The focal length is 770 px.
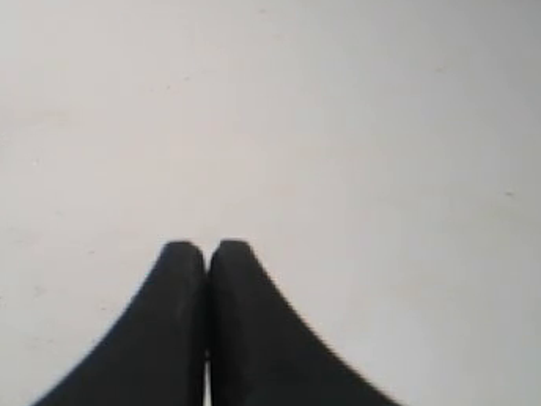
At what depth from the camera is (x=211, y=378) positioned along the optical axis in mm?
108

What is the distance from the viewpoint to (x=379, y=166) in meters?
0.427

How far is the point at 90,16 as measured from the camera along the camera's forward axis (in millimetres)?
560

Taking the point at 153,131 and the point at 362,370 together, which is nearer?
the point at 362,370

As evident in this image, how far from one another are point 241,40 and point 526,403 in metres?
0.304

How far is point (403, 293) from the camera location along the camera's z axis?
36.0cm

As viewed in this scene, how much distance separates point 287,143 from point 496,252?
0.126 meters

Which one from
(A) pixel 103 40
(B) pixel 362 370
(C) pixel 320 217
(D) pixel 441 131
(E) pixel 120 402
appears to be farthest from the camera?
(A) pixel 103 40

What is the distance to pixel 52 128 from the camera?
1.490 ft

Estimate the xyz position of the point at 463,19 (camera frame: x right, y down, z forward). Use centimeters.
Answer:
(13.3, -12.7, 54.5)

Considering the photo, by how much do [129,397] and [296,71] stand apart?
438 mm

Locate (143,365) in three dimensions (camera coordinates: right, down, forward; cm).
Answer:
(-1.3, 1.7, 8.1)

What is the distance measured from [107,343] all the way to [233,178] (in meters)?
0.335

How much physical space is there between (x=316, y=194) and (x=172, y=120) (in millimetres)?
106

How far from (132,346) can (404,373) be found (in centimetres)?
25.8

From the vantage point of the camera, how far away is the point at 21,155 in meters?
0.435

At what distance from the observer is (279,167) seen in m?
0.426

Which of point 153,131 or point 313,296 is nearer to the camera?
point 313,296

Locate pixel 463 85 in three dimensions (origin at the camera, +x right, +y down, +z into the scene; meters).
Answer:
(0.117, -0.072, 0.485)

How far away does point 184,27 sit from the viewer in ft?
1.783

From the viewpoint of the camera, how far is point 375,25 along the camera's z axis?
541 mm

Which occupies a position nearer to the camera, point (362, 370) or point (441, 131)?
point (362, 370)

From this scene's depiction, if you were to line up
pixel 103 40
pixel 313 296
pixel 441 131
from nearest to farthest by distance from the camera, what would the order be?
1. pixel 313 296
2. pixel 441 131
3. pixel 103 40
